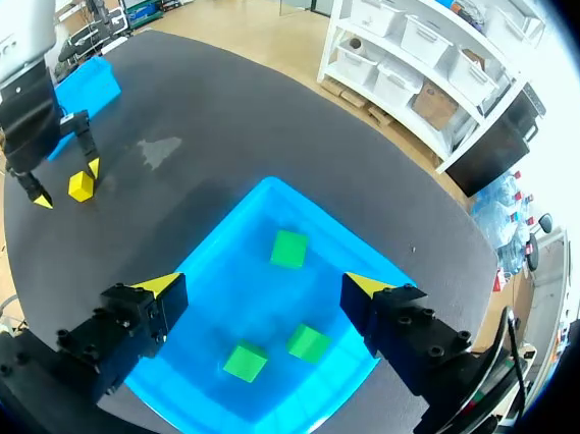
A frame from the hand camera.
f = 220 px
Estimate how far from the lens the green cubes @ (287, 250) is.
Options: 32.0 cm | 19.6 cm

19.6 cm

will need to grip the green cubes @ (287, 250), how wide is it
Options: 6.1 cm | 3.0 cm

3.0 cm

